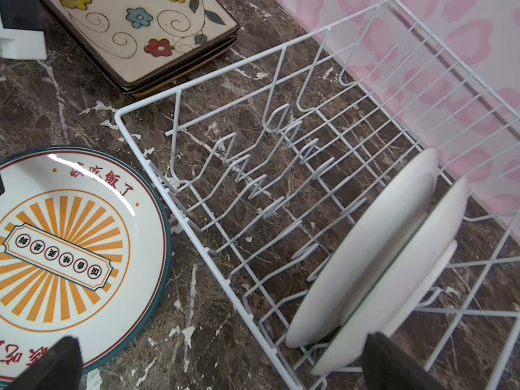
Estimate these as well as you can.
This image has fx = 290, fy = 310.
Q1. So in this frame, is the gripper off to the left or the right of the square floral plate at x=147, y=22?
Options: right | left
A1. right

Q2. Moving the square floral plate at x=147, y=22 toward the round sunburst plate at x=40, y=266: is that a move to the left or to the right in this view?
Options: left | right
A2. left

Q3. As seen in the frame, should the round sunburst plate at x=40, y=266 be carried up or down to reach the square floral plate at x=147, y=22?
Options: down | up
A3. up

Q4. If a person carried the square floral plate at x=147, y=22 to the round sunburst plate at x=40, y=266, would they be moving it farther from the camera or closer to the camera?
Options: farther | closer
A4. closer

